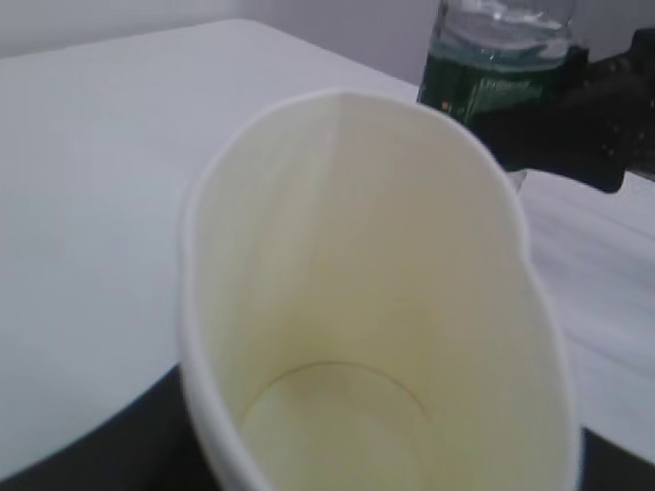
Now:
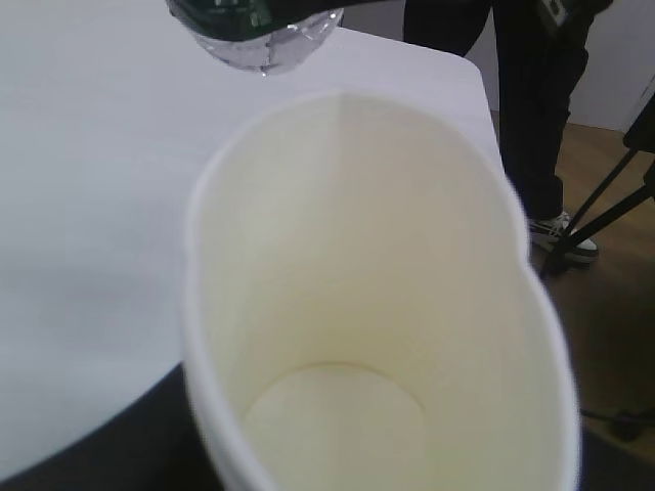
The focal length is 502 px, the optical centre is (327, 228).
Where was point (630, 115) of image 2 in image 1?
out of view
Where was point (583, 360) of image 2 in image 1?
out of view
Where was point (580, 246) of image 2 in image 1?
out of view
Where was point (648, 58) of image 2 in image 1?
out of view
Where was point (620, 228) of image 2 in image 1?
out of view
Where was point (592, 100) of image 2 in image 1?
out of view
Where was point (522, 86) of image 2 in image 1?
out of view
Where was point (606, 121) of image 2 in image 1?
out of view
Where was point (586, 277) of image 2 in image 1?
out of view
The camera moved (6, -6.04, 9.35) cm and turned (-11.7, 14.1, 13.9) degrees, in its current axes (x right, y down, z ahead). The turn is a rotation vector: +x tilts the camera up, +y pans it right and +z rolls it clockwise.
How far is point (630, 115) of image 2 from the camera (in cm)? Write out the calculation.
Same point in image 1: out of view, so can't triangulate
Depth by eye ~ 173.0 cm
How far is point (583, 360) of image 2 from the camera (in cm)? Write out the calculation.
Same point in image 1: out of view, so can't triangulate
Depth by eye ~ 103.9 cm
